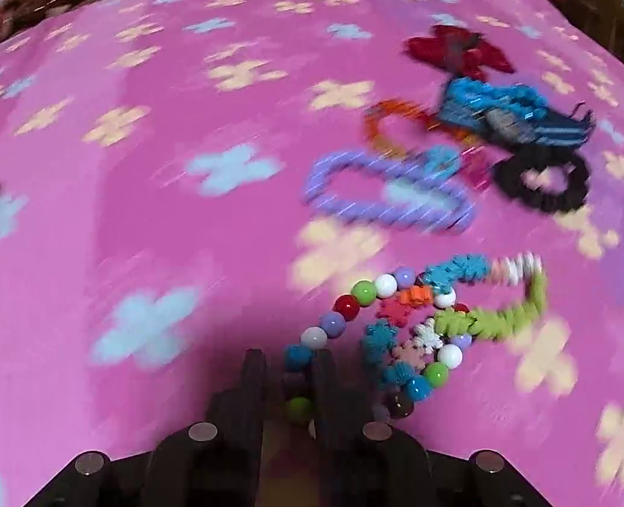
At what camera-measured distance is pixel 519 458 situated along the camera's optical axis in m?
0.109

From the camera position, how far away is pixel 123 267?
0.147 meters

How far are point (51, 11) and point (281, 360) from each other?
2.666ft

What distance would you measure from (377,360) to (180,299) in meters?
0.080

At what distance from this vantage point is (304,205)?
6.65 inches

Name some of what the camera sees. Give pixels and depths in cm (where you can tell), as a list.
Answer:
- blue striped watch (512, 120): 20.5 cm
- multicoloured bead bracelet (416, 327)
- red bow (455, 51): 24.8 cm
- black scrunchie (542, 180): 19.1 cm
- pink flowered bedspread (170, 135): 19.6 cm
- purple bead bracelet (386, 192)

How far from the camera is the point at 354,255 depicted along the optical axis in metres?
0.155

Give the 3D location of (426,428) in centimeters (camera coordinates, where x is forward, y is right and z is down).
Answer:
(11.6, 4.2, 6.1)

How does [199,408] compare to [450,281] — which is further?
[450,281]

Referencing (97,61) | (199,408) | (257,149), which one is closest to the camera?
(199,408)

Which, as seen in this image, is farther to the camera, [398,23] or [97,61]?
[398,23]

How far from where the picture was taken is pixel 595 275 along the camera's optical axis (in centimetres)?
15.6

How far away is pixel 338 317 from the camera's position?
0.138 meters

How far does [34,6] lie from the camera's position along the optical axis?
1.486 feet

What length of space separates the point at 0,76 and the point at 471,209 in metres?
0.492

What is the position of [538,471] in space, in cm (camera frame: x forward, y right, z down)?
(10.5, 9.1, 8.2)

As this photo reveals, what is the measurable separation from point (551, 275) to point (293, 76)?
200mm

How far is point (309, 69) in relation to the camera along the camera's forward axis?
24.1 cm
